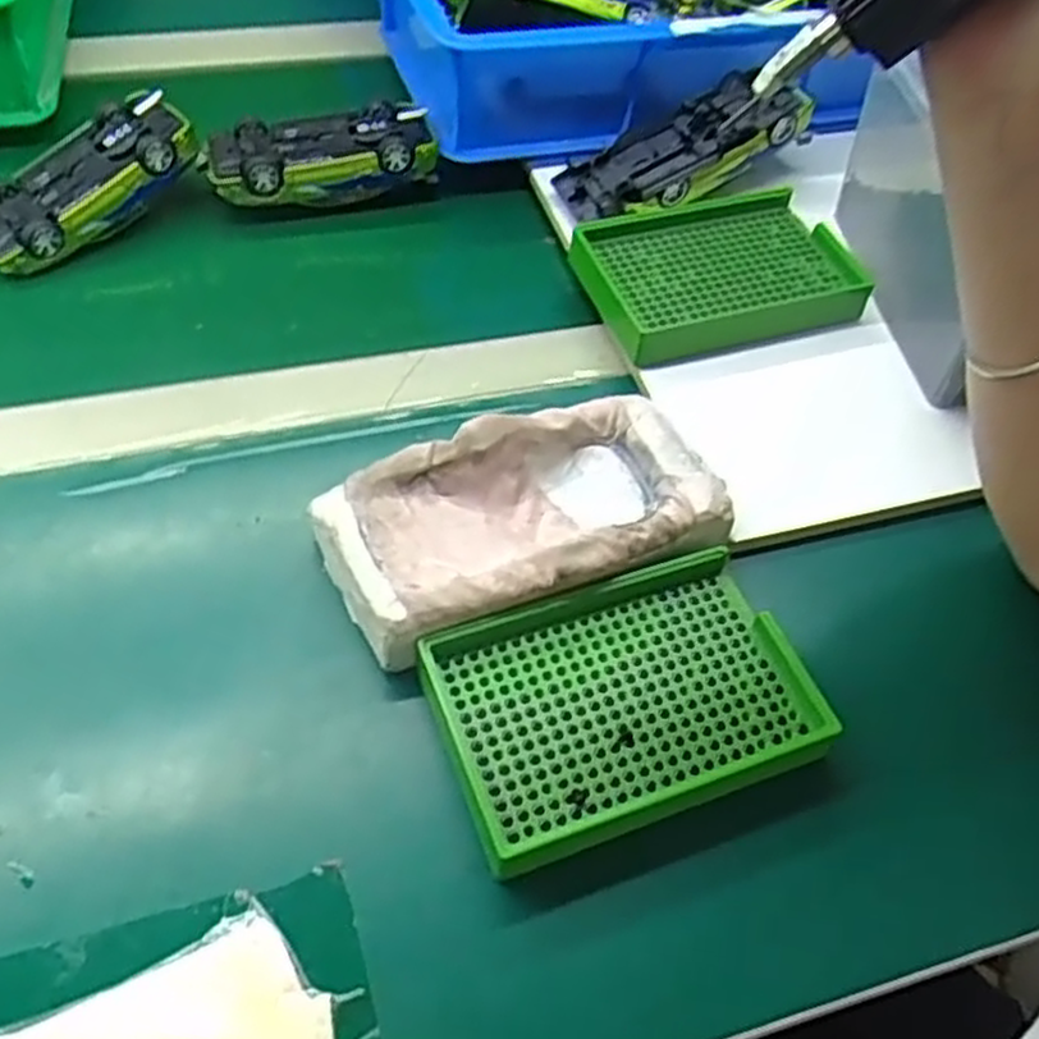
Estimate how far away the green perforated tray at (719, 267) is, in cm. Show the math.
Opposite edges: (592, 305), (852, 253)
Actual size ~ 14.2 cm
Size in pixels = sqrt((852 - 592)**2 + (305 - 253)**2) = 265 px
Focal length ~ 970 px
Depth = focal length * actual size / size in pixels = 970 * 14.2 / 265 = 52.0 cm
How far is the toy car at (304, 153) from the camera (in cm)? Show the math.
Opposite edges: (203, 173), (437, 141)
Actual size ~ 13.8 cm
Size in pixels = sqrt((437 - 203)**2 + (173 - 141)**2) = 236 px
Depth = focal length * actual size / size in pixels = 970 * 13.8 / 236 = 56.7 cm
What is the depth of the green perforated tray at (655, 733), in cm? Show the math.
Opposite edges: (452, 766), (785, 635)
Actual size ~ 13.7 cm
Size in pixels = sqrt((785 - 452)**2 + (766 - 635)**2) = 358 px
Depth = focal length * actual size / size in pixels = 970 * 13.7 / 358 = 37.1 cm
